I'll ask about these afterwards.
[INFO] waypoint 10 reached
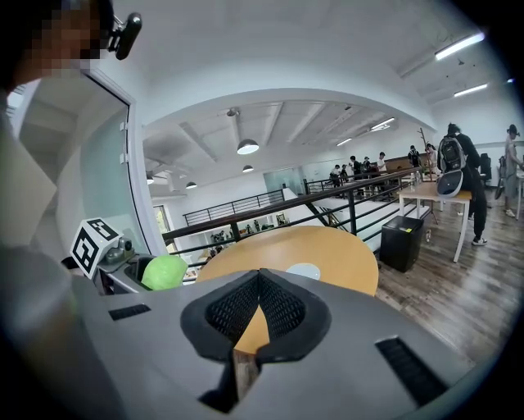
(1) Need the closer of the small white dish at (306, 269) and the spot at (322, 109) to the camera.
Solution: the small white dish at (306, 269)
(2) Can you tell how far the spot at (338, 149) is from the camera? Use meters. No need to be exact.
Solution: ~7.5 m
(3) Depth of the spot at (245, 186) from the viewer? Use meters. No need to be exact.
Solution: ~7.2 m
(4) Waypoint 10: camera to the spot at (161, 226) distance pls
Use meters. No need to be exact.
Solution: ~5.4 m
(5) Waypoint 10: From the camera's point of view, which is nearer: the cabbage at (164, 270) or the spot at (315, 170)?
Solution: the cabbage at (164, 270)
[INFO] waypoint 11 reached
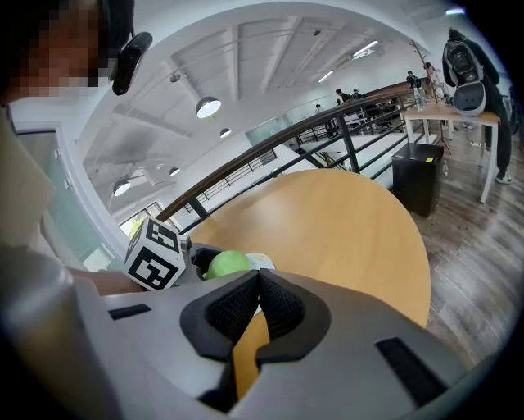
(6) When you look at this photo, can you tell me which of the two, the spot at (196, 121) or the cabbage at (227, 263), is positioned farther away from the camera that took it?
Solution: the spot at (196, 121)
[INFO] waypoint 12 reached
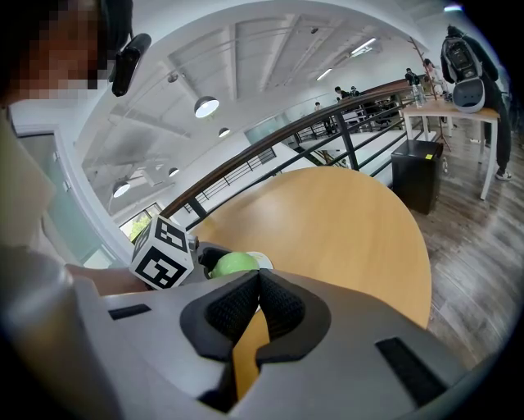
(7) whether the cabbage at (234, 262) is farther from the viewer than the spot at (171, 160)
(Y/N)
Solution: N
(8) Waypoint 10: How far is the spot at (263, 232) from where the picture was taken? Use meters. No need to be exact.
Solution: ~1.2 m
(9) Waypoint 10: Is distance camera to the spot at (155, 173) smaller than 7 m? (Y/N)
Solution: Y
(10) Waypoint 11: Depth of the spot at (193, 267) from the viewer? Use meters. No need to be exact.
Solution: ~0.2 m
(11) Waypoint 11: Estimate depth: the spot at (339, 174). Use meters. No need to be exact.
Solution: ~0.4 m
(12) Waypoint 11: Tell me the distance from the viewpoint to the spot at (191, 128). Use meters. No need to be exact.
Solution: ~4.8 m
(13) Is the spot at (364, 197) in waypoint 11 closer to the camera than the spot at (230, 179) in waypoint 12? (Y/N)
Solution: Y
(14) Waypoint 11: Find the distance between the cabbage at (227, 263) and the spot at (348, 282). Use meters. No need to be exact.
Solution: ~0.2 m
